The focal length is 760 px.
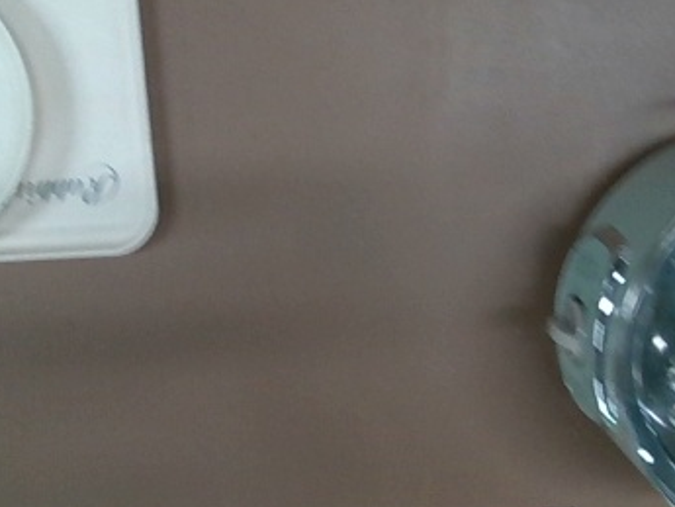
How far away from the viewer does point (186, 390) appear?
0.567 meters

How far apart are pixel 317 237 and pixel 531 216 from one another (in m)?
0.151

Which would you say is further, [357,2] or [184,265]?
[184,265]

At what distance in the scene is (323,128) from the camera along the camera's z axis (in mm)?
525

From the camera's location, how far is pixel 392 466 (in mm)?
570

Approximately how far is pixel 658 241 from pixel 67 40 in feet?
1.316

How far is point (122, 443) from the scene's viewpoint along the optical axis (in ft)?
1.895

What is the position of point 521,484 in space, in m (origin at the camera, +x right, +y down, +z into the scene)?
(0.139, 0.174, 0.567)

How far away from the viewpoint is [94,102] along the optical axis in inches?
20.78

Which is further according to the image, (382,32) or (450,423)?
(450,423)

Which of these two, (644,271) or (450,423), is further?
(450,423)

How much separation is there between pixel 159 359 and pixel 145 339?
0.018 m

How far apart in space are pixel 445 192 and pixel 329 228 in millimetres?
85

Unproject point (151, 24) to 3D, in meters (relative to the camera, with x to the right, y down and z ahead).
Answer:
(-0.126, -0.156, 0.518)

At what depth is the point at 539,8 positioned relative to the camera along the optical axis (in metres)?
0.501

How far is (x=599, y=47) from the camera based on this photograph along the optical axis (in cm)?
50.4

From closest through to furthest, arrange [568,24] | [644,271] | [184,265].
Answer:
[644,271], [568,24], [184,265]

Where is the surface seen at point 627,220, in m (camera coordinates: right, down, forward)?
(0.175, -0.020, 0.449)

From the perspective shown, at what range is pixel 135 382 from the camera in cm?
56.8

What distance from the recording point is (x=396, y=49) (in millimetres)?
512

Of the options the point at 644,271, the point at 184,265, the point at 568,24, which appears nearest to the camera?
the point at 644,271

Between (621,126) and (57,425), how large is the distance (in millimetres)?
465

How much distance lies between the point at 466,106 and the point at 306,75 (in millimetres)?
112
